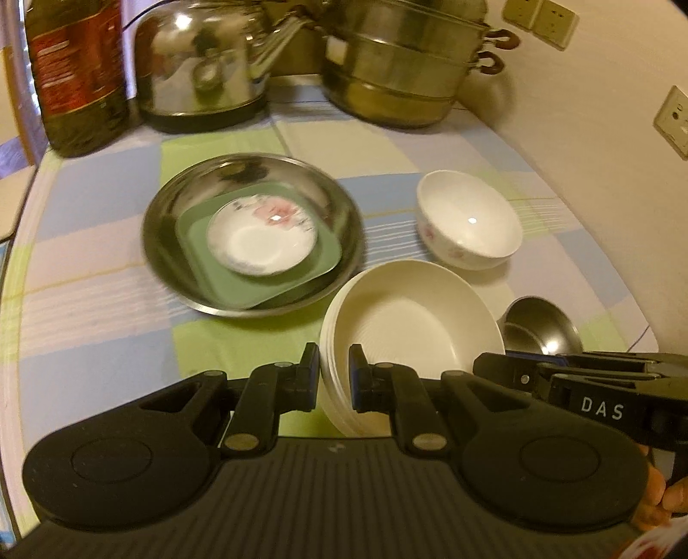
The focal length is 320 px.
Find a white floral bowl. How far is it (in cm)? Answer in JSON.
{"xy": [261, 233], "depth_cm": 31.7}
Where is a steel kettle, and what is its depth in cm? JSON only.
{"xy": [204, 59], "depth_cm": 33.4}
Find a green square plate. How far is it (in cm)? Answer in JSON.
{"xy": [240, 292], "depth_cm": 27.5}
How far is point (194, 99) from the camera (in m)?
0.37
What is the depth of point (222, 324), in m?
0.26
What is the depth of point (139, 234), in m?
0.29
